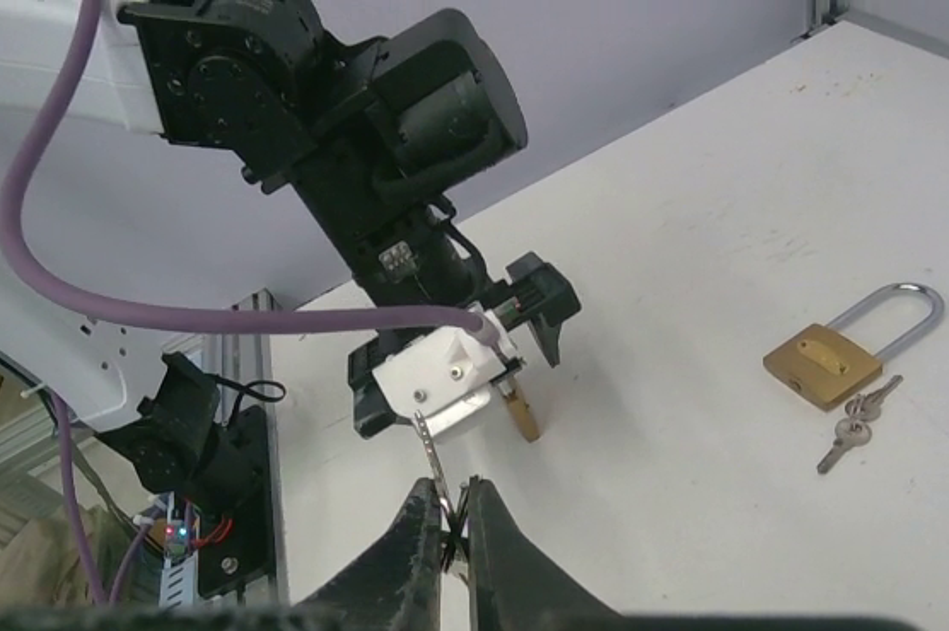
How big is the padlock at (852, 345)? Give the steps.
Physical span ~ 12.1 cm
Endpoints: (790, 387), (934, 291)
Apparent span = sqrt((934 - 790)**2 + (387 - 291)**2) = 173 px
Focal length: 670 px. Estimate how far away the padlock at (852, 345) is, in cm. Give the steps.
Depth = focal length * physical span / apparent span = 670 * 12.1 / 173 = 46.9 cm
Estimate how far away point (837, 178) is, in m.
0.553
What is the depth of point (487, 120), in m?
0.293
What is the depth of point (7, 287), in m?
0.405
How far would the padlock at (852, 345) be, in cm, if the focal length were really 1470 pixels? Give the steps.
Depth = focal length * physical span / apparent span = 1470 * 12.1 / 173 = 102.8 cm
